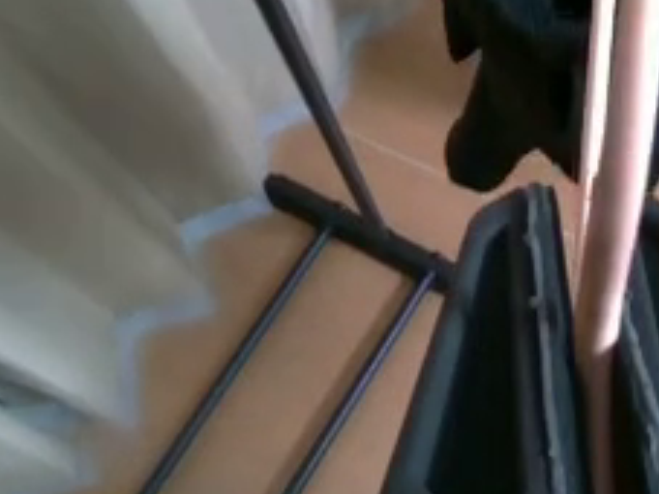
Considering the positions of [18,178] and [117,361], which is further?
[117,361]

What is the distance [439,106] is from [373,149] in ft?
0.381

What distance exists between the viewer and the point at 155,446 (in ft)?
4.155

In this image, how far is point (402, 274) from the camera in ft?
4.164

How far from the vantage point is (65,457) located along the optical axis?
4.076 ft

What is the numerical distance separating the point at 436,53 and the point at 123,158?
0.497m

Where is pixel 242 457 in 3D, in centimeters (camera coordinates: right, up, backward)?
(-10.3, -26.7, -122.3)

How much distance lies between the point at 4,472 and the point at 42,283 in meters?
0.243

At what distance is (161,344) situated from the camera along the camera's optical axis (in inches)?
52.37

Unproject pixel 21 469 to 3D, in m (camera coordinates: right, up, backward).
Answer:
(-0.355, -0.264, -1.189)

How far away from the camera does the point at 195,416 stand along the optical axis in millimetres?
1255

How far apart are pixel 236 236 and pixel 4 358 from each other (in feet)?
1.323

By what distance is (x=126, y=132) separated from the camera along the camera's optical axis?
1149 mm

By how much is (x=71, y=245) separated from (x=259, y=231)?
317mm

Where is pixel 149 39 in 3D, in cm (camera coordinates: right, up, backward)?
(-18.3, 22.0, -104.8)

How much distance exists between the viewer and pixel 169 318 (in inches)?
52.50

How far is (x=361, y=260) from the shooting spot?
1.298m

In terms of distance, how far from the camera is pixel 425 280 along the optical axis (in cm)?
124.0

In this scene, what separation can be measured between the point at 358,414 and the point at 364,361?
0.230ft
